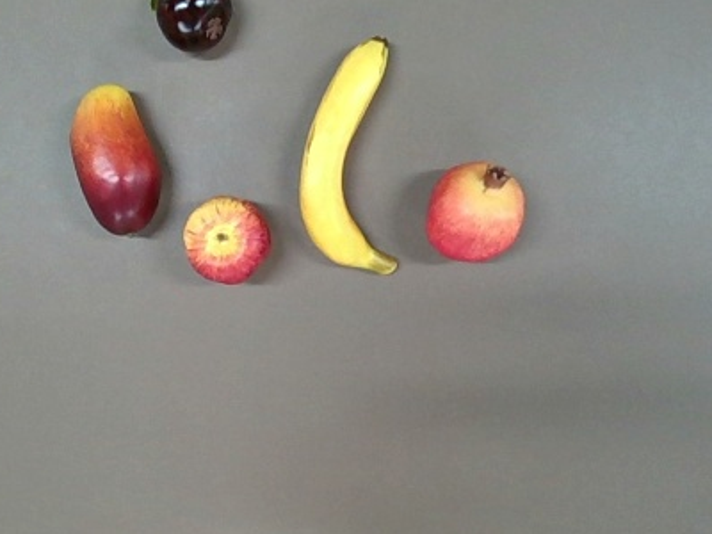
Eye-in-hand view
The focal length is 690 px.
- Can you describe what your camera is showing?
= Several fruits, including a yellow banana and some round and oval reddish ones, are spread out on a plain grey surface.
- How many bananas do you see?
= One.
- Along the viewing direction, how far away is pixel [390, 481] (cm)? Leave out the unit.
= 63.4
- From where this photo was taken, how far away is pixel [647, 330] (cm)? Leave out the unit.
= 62.9
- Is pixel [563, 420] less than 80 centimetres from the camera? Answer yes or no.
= Yes.
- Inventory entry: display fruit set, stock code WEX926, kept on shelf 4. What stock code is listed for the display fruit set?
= WEX926
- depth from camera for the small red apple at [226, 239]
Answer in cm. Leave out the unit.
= 54.5
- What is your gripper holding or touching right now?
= Nothing that I can see.
